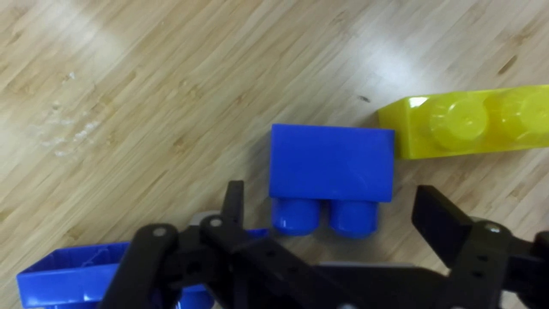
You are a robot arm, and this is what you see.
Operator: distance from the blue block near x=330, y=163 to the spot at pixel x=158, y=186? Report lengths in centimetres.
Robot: 10.3 centimeters.
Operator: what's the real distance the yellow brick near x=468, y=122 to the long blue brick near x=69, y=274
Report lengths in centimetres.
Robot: 19.5 centimeters.
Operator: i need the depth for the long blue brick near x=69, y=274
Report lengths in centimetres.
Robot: 14.9 centimeters.
